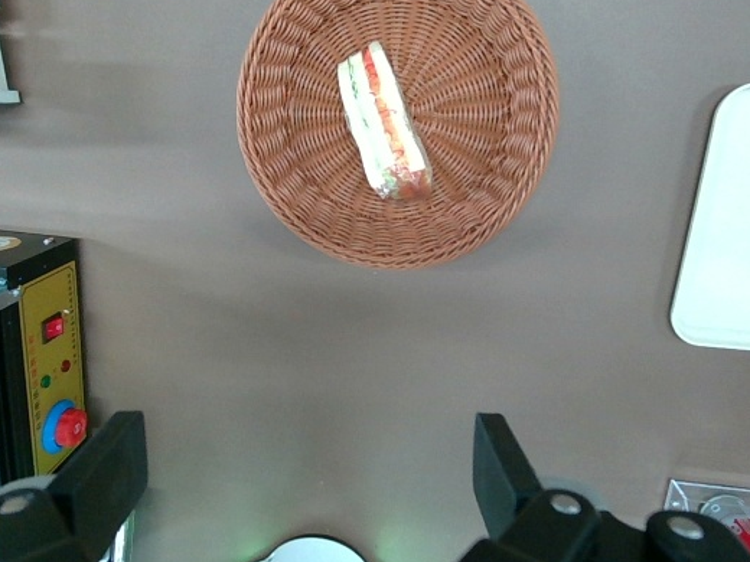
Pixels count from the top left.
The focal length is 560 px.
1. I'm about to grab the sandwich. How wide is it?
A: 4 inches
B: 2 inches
B
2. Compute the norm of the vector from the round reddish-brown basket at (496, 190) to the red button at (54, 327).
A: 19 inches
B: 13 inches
A
